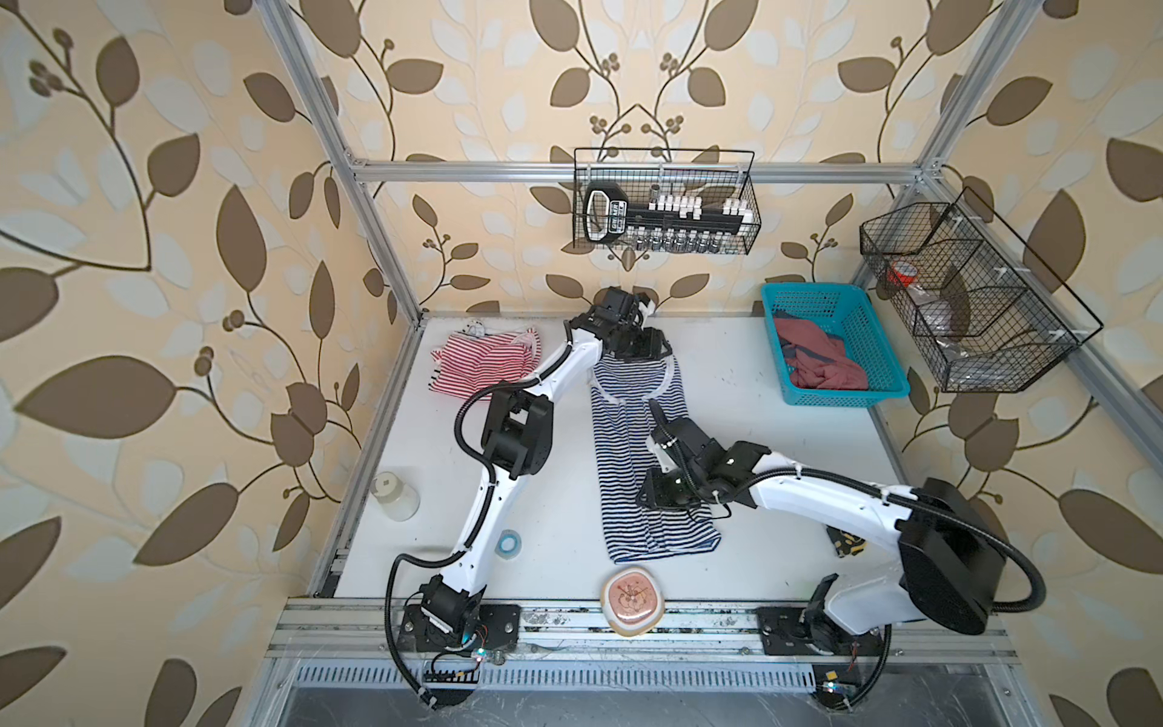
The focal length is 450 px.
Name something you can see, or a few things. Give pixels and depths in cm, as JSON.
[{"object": "pink round dish", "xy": [633, 601], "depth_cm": 76.1}, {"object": "teal plastic laundry basket", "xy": [834, 348], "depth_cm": 113.3}, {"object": "pink red garment", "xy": [808, 371], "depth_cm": 105.8}]
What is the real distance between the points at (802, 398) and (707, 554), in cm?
41.0
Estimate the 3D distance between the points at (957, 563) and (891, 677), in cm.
43.5
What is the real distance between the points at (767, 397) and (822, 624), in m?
0.51
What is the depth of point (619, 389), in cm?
107.8
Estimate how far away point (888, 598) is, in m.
0.53
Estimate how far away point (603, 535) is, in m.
0.86
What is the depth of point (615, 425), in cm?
100.7
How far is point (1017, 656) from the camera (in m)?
0.74
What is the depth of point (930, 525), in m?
0.49
